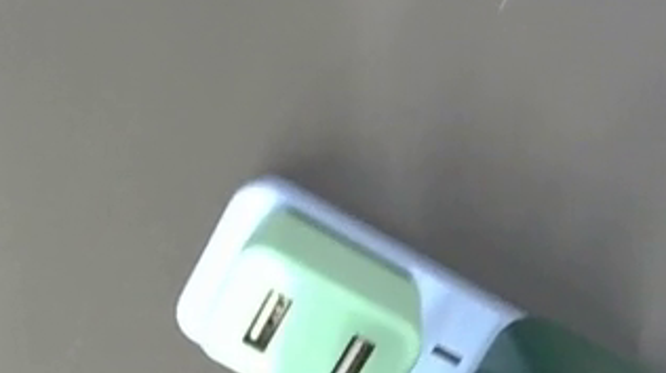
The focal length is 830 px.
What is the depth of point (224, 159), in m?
0.221
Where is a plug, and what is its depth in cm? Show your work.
Position in the image: (308, 308)
Opposite edges: (228, 271), (410, 370)
Span in pixels = sqrt((410 - 228)**2 + (370 - 271)**2) = 207 px
Physical span ~ 4.6 cm
Distance from the camera = focal length * physical span / span in pixels = 830 * 4.6 / 207 = 18.4 cm
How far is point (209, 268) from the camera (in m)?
0.206
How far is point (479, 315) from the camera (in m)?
0.203
